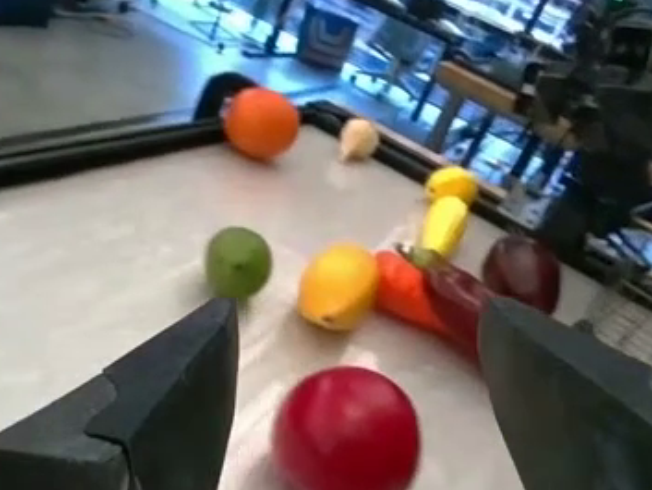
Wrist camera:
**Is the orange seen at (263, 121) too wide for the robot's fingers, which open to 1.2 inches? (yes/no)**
yes

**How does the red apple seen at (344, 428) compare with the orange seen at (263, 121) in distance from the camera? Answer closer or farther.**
closer

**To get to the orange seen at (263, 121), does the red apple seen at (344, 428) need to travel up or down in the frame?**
up

